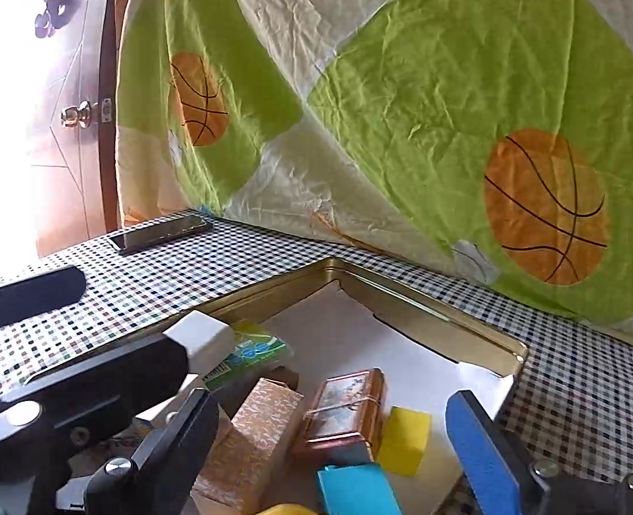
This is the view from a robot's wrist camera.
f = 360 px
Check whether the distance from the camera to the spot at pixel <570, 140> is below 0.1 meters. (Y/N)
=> N
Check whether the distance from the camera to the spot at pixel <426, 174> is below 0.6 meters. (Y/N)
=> Y
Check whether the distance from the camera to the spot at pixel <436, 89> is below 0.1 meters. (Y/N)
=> N
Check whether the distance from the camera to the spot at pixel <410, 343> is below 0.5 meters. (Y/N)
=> Y
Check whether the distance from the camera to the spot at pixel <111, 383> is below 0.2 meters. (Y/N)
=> Y
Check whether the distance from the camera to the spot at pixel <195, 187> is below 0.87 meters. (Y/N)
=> Y
